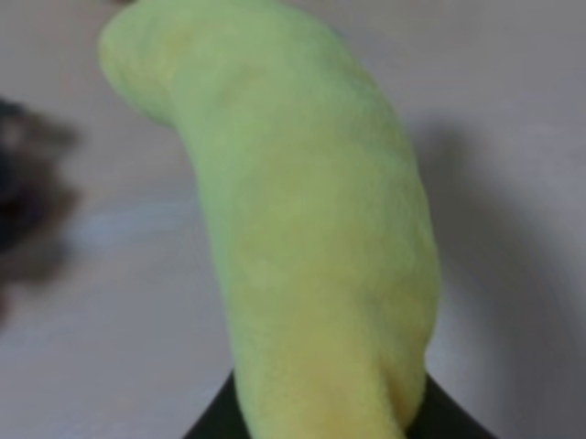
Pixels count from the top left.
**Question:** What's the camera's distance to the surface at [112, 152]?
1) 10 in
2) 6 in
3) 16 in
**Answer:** 1) 10 in

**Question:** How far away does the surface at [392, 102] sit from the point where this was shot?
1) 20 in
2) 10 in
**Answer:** 2) 10 in

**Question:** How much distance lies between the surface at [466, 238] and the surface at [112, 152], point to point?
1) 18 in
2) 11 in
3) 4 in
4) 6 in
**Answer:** 4) 6 in

